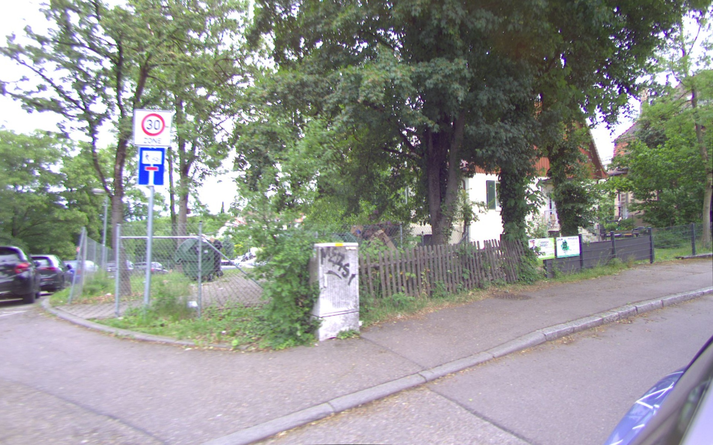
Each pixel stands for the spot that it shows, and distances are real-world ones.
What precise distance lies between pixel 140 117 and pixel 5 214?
3788 centimetres

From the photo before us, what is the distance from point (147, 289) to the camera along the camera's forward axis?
961 centimetres

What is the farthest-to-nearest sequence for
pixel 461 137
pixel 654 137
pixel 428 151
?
pixel 654 137
pixel 428 151
pixel 461 137

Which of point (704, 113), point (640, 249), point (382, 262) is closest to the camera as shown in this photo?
point (382, 262)

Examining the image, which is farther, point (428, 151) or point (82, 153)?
point (82, 153)

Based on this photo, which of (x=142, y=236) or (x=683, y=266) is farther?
(x=142, y=236)

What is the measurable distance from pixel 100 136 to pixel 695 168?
76.4 ft

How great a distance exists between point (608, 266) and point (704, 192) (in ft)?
35.6

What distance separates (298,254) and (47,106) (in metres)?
7.78

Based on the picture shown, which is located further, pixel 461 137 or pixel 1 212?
pixel 1 212

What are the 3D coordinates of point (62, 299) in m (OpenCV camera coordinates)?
(-6.81, 1.84, 8.69)

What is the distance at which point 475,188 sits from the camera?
62.7 ft

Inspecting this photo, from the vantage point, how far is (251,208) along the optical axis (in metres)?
4.42

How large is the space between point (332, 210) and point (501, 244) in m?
10.5

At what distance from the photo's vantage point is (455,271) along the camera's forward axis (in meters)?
7.23

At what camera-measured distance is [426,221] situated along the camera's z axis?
334 inches

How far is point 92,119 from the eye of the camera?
899 cm

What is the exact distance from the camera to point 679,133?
1939 cm

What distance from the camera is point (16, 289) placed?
859 centimetres

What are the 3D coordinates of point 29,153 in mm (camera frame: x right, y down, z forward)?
(-31507, -6073, 36028)

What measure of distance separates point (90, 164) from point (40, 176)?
39.0 metres

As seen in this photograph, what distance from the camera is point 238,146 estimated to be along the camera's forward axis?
8.09 metres

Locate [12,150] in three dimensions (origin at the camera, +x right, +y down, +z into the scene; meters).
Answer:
(-32.54, -6.25, 35.39)
